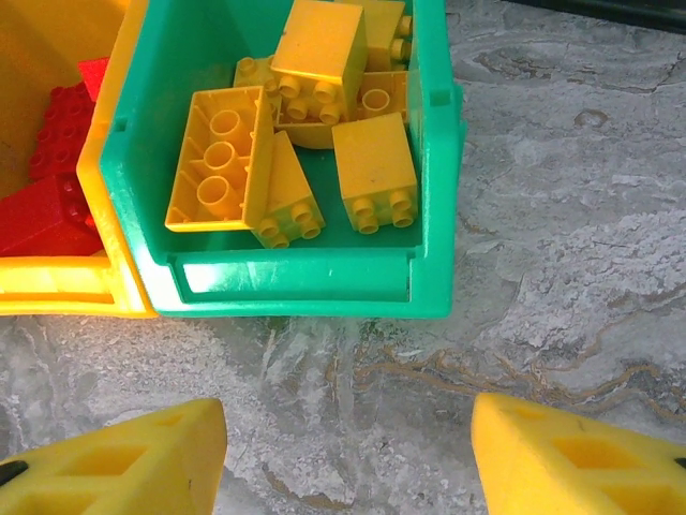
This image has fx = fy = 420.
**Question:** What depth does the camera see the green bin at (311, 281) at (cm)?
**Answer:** Maybe 16 centimeters.

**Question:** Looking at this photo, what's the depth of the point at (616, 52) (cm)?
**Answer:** Maybe 21 centimeters.

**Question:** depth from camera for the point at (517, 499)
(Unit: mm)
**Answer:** 72 millimeters, roughly.

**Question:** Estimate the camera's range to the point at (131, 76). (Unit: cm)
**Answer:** The camera is 16 centimeters from the point at (131, 76).

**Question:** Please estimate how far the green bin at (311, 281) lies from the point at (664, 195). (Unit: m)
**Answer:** Best guess: 0.16 meters.

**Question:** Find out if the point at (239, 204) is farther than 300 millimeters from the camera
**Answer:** no

